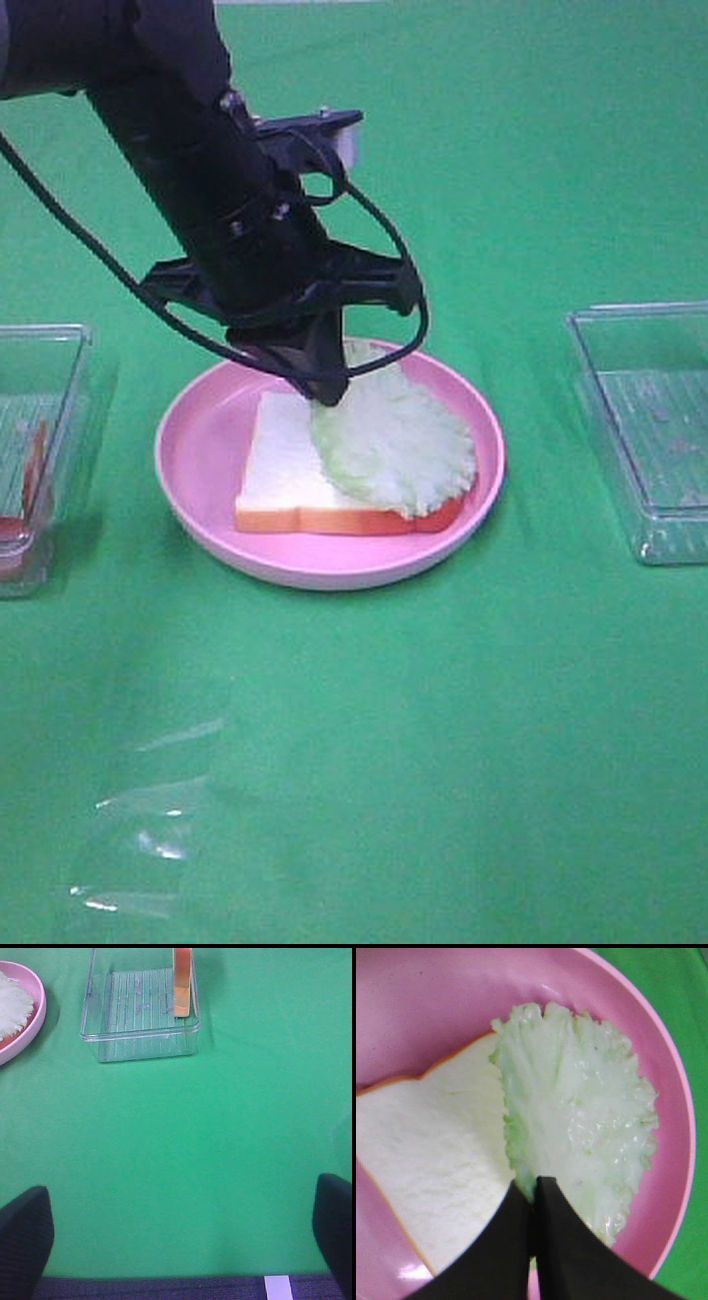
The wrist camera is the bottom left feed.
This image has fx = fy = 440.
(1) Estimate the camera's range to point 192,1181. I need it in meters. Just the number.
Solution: 0.366
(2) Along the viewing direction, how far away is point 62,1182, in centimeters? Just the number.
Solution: 37.6
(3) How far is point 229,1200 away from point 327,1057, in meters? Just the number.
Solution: 0.179
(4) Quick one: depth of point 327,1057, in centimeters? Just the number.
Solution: 42.9
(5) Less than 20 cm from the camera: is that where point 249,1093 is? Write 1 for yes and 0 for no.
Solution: 0
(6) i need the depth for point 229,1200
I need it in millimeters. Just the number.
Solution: 353
